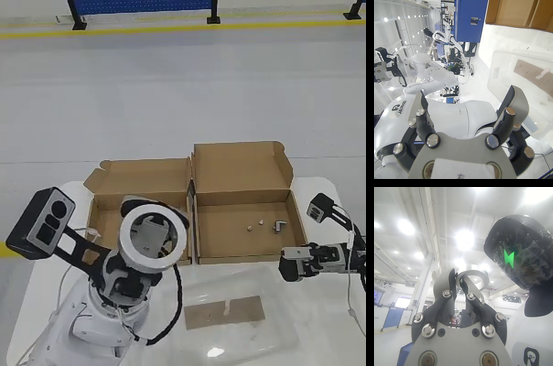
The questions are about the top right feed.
what depth is the point at (437,39) at
Use cm. A rough figure will do. Digits only.
182
Is the point at (527,52) less than 14 cm out from the lens? Answer yes or no.
no
Checking: how far is the point at (521,8) from my camera right now, in cm? A rough figure will do. Digits only.
30
Is the distance from the camera to the point at (408,108) smaller than the distance from the camera to the point at (425,44)? Answer yes or no.
yes
Who's farther from the camera here, the point at (532,55) or the point at (513,53)?
point at (513,53)
